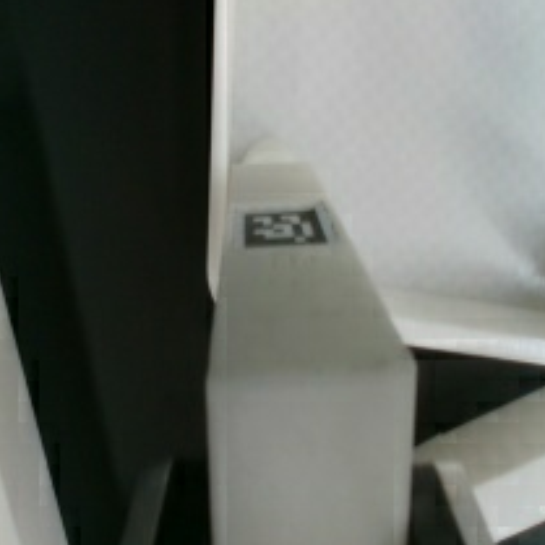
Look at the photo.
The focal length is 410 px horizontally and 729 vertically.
Depth estimate for pixel (56, 387), please.
A: 21.0 cm B: 69.9 cm C: 127.6 cm D: 38.3 cm
A: 21.0 cm
What's the distance to pixel (233, 95) from the camera position?
A: 18.7 cm B: 38.0 cm C: 13.1 cm D: 26.7 cm
A: 18.7 cm
How far from the camera would you say pixel (528, 517) is?
A: 19.5 cm B: 42.4 cm
A: 19.5 cm
How far into the scene is pixel (24, 457), counting from the camera?
A: 20.1 cm B: 29.8 cm
A: 20.1 cm
Which is closer to where the photo was taken from, pixel (82, 517) or pixel (9, 460)?
A: pixel (9, 460) B: pixel (82, 517)
A: pixel (9, 460)
Depth reading at pixel (415, 69)?
A: 35.3 cm B: 10.0 cm C: 5.3 cm D: 18.8 cm
D: 18.8 cm
Length of the straight line joining pixel (24, 457) and pixel (233, 95)?
A: 9.9 cm B: 14.2 cm
B: 14.2 cm
